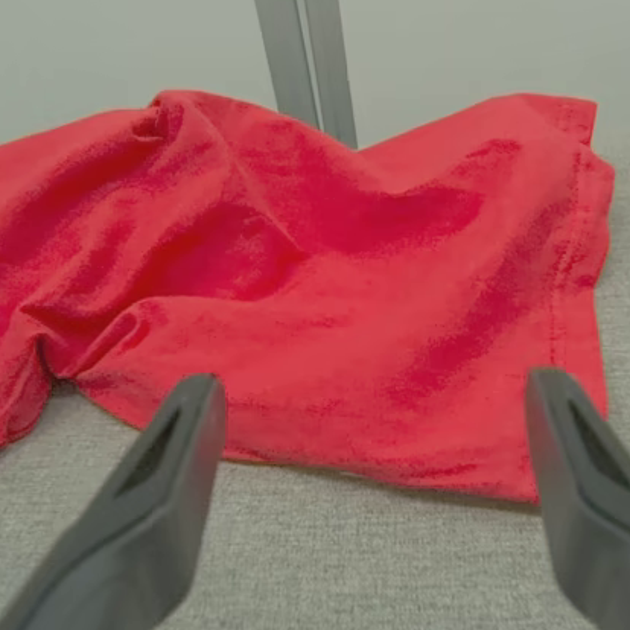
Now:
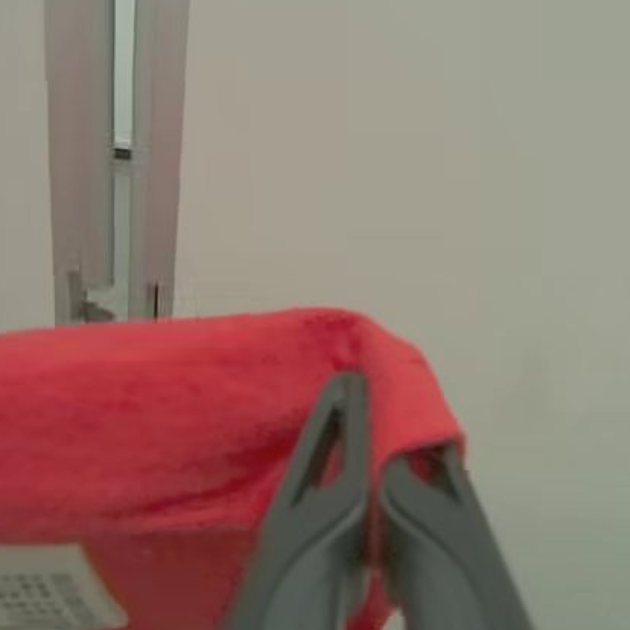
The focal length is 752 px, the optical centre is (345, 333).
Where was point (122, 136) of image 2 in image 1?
out of view
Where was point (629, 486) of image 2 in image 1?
out of view
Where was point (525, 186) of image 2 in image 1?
out of view
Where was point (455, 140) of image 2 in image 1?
out of view
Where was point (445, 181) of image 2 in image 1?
out of view
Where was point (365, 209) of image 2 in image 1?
out of view
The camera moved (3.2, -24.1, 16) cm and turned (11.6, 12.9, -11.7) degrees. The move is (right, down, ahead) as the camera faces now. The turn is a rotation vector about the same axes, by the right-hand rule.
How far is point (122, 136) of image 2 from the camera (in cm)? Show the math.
In image 1: out of view, so can't triangulate
Depth ≈ 47.2 cm
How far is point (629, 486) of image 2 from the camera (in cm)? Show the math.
In image 1: out of view, so can't triangulate
Depth ≈ 56.9 cm
